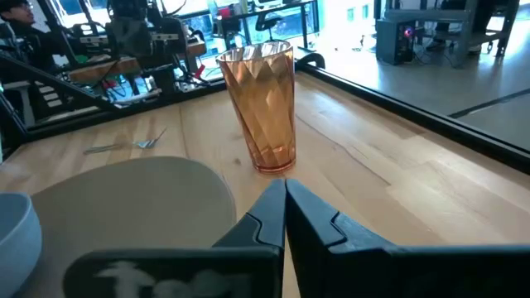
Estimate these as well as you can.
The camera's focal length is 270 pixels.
Prompt: Picture-wise, does getting the amber cup to the blue bowl seen at (21,233) require moving it down or up? Return JSON.
Response: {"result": "down"}

Prompt: To reach the blue bowl seen at (21,233), does the amber cup need to go left or right, judging by the image? Return JSON.
Response: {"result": "left"}

